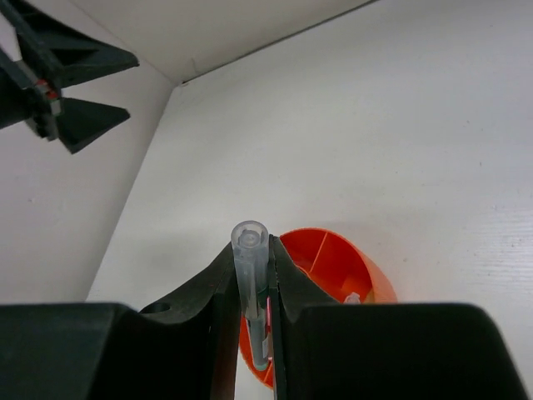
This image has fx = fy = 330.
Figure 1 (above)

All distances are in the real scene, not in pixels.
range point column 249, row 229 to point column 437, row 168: 13.4 inches.
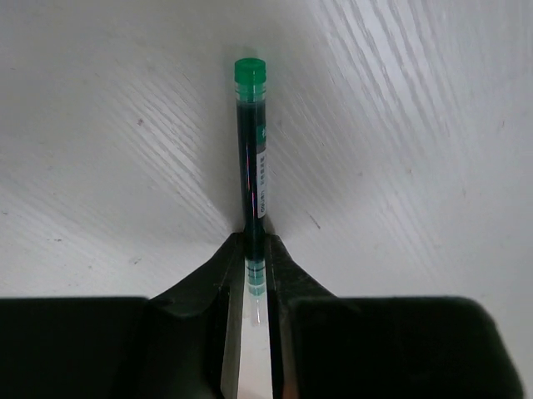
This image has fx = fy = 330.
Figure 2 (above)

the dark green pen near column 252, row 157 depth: 4.5 inches.
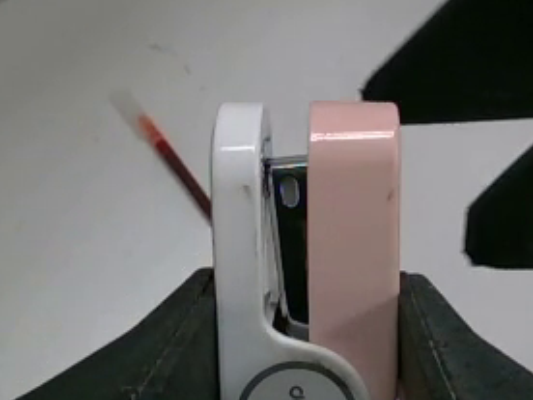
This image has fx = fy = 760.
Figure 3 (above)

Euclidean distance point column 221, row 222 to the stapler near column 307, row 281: 0.7 inches.
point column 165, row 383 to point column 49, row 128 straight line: 20.4 inches.
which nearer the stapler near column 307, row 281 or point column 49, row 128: The stapler near column 307, row 281.
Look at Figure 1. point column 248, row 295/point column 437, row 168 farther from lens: Point column 437, row 168.
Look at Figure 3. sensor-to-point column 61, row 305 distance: 20.5 inches.
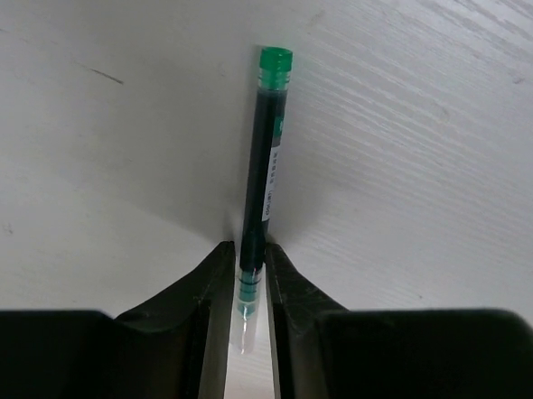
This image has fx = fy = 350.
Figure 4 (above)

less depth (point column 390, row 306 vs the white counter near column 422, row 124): The white counter near column 422, row 124.
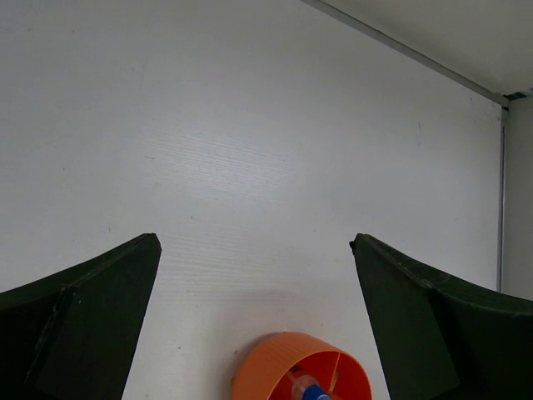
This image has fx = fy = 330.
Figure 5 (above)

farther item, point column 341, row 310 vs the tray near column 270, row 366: Point column 341, row 310.
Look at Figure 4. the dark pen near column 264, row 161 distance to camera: 4.8 inches.
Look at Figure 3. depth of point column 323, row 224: 4.7 inches.
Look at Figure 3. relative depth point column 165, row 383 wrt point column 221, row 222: -1.2 inches.
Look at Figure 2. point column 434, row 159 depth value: 4.9 inches.
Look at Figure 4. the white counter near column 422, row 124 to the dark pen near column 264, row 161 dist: 2.1 inches.
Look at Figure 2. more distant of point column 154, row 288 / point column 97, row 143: Point column 154, row 288.
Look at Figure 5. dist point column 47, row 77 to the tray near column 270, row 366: 14.5 inches.
